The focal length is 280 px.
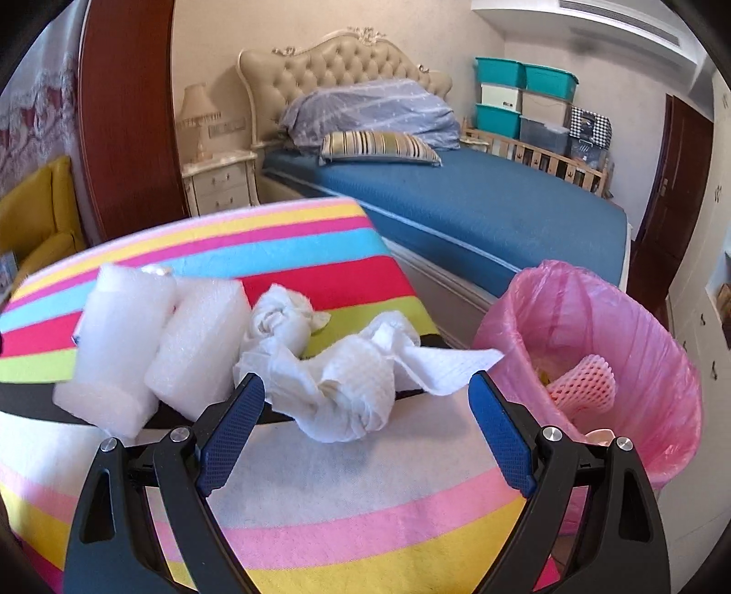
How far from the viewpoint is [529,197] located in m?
0.948

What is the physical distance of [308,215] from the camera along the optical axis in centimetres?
36.0

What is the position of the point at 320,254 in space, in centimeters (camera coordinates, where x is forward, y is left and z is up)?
(28.4, 4.8, 5.0)

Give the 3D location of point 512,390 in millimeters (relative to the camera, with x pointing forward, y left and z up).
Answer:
(149, -88, -53)

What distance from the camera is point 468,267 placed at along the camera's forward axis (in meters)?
0.744

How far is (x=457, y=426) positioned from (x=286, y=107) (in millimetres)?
2013

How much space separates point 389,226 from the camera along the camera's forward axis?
934 mm

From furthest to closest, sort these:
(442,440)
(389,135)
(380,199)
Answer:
(389,135) → (380,199) → (442,440)

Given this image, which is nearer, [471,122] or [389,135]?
[389,135]

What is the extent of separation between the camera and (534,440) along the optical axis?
68 mm

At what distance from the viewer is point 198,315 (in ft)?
0.446

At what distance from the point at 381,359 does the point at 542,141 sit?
3214 millimetres

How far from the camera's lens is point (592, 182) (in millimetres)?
1920

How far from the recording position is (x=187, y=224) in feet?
1.161

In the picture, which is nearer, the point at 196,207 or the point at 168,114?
the point at 168,114

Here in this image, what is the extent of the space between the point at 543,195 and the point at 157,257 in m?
1.341

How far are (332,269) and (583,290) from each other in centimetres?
27.1

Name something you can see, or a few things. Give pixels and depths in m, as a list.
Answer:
- striped bench [343,493]: 0.116 m
- crumpled paper towel [352,389]: 0.117 m
- pink-lined bin [607,343]: 0.239 m
